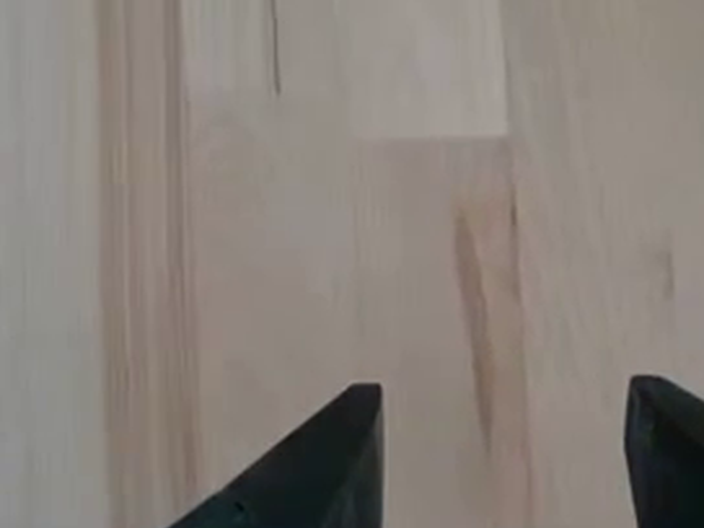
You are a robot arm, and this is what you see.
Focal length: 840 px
The camera is separated from the point at (511, 84) by 0.250 meters.
The camera is separated from the point at (469, 454) by 0.241 meters.
The camera is separated from the point at (288, 11) by 0.251 meters.
The camera is separated from the point at (213, 474) by 0.240 meters.
The camera is separated from the point at (539, 309) by 0.245 meters.
The camera is separated from the point at (187, 254) by 0.245 meters.
In this image, the depth of the point at (216, 120) is roughly 0.248 meters.
The distance of the point at (469, 454) from the point at (288, 11) is about 0.139 meters.
